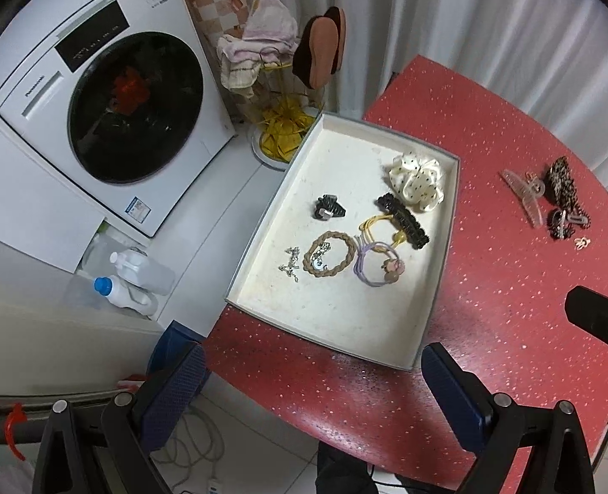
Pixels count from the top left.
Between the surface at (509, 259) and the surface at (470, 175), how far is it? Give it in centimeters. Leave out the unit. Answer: 14.0
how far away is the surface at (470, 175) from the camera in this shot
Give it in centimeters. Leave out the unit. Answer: 33.4
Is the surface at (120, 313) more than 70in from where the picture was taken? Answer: no
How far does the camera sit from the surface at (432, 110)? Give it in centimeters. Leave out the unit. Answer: 38.8
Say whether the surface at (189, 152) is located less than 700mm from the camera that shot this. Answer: no
